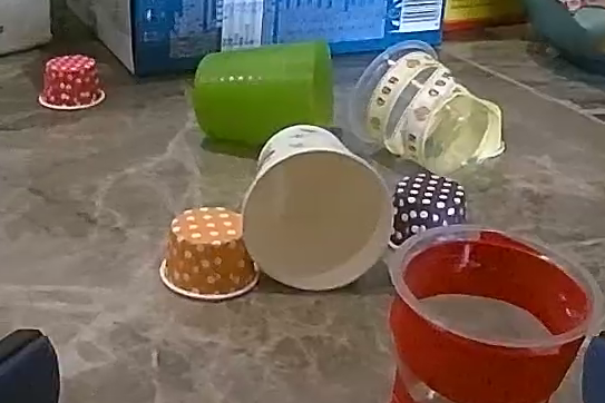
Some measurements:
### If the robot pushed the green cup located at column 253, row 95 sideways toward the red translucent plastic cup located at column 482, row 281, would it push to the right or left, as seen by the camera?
right

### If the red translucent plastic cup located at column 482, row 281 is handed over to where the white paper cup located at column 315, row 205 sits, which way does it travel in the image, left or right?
left

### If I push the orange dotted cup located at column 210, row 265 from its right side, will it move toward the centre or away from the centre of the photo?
away from the centre

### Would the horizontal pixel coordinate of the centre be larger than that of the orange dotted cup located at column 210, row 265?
yes

